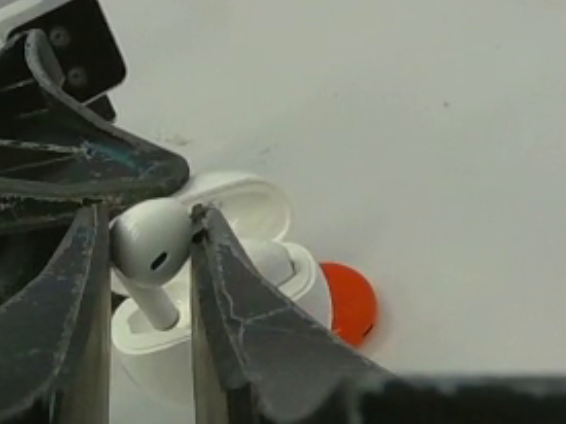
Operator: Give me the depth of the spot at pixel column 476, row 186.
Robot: 44.8 centimeters.
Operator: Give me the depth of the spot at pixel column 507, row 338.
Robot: 37.3 centimeters.
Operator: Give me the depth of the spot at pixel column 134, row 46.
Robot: 64.5 centimeters.
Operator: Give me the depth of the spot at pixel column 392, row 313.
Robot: 39.4 centimeters.
